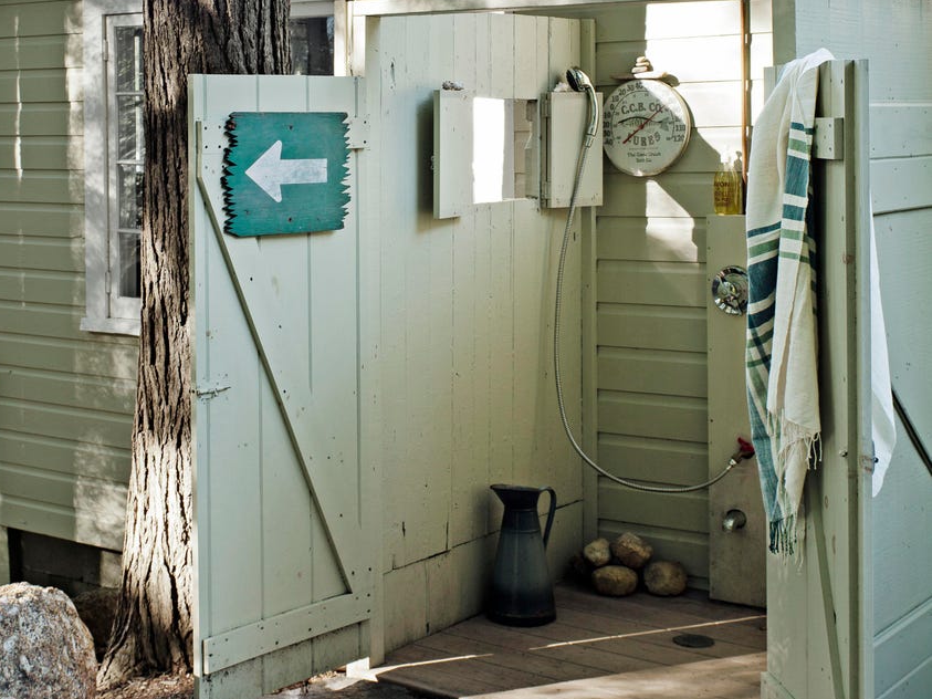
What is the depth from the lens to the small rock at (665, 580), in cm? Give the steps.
Edges: (642, 578), (688, 578)
True span across the line of sight ≈ 17.2 cm
Apparent span = 688 - 642 = 46 px
Focal length ≈ 1390 px
Distance from the camera = focal length · true span / apparent span = 1390 · 17.2 / 46 = 519.7 cm
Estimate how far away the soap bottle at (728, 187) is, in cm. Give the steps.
Edges: (734, 152), (734, 215)
True span across the line of sight ≈ 22.9 cm
Apparent span = 215 - 152 = 63 px
Distance from the camera = focal length · true span / apparent span = 1390 · 22.9 / 63 = 505.3 cm
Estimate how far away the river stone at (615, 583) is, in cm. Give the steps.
Edges: (591, 581), (638, 581)
True span across the line of sight ≈ 17.6 cm
Apparent span = 638 - 591 = 47 px
Distance from the camera = focal length · true span / apparent span = 1390 · 17.6 / 47 = 520.5 cm
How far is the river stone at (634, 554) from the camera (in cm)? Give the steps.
Edges: (611, 542), (651, 559)
True span across the line of sight ≈ 16.5 cm
Apparent span = √((651 - 611)² + (559 - 542)²) = 43 px
Distance from the camera = focal length · true span / apparent span = 1390 · 16.5 / 43 = 533.4 cm
